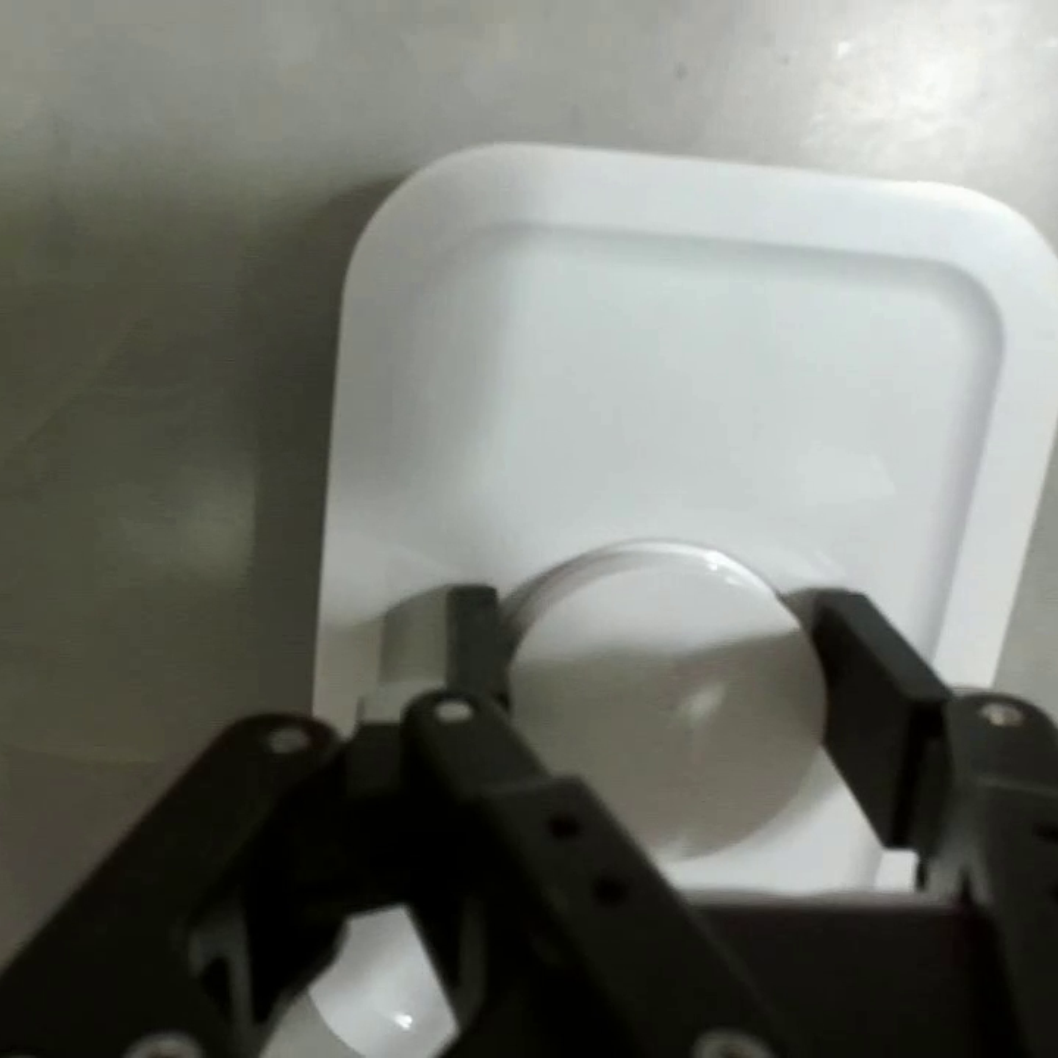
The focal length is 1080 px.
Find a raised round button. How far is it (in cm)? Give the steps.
Position in the image: (670, 714)
Edges: (569, 561), (770, 818)
Size in pixels = √((770 − 569)² + (818 − 561)²) = 326 px
Real size ≈ 5.4 cm
Distance from the camera = focal length × real size / size in pixels = 1080 × 5.4 / 326 = 17.9 cm
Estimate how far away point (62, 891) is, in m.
0.221
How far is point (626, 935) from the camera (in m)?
0.082
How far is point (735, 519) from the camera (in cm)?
18.1
